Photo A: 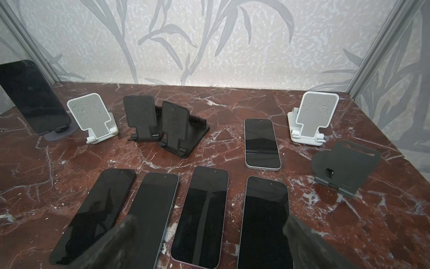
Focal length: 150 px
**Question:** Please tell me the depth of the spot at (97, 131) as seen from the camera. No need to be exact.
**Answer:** 37 cm

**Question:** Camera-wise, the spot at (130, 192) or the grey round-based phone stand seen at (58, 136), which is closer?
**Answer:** the spot at (130, 192)

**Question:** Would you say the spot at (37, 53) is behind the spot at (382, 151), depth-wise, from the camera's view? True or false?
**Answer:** true

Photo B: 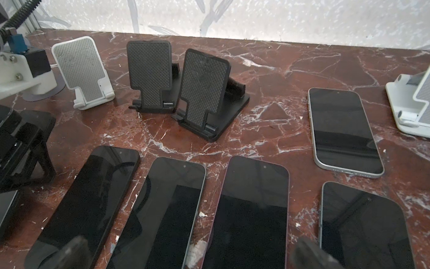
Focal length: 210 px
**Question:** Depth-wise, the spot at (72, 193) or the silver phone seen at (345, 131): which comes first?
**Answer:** the spot at (72, 193)

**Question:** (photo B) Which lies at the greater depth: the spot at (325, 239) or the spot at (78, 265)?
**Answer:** the spot at (325, 239)

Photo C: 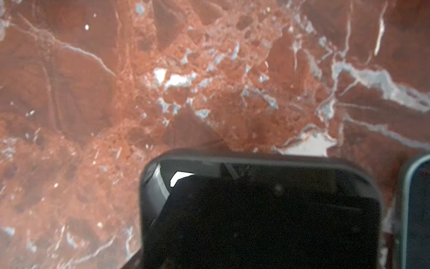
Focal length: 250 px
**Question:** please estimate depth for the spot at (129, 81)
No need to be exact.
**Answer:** 12 cm

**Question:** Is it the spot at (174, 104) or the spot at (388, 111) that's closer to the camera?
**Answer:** the spot at (388, 111)

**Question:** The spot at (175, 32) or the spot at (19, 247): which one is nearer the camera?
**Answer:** the spot at (175, 32)

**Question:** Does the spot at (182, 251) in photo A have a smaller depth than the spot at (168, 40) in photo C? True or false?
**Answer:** false

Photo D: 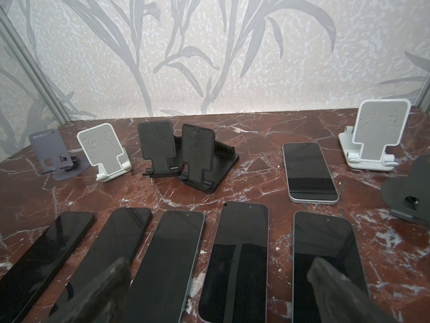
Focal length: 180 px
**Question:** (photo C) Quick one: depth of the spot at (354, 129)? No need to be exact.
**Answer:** 9 cm

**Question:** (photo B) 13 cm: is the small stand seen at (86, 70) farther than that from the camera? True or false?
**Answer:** true

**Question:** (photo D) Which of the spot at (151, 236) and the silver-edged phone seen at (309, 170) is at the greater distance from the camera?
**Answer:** the silver-edged phone seen at (309, 170)

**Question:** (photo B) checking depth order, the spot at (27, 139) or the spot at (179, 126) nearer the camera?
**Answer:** the spot at (27, 139)

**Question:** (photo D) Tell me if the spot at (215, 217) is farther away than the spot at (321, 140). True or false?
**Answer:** false

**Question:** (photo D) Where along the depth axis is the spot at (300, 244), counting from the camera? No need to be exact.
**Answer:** 23 cm

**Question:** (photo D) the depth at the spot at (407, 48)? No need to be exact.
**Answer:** 43 cm

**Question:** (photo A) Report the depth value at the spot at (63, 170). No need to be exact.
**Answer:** 33 cm

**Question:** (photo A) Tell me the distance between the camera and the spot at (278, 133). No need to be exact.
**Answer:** 38 cm

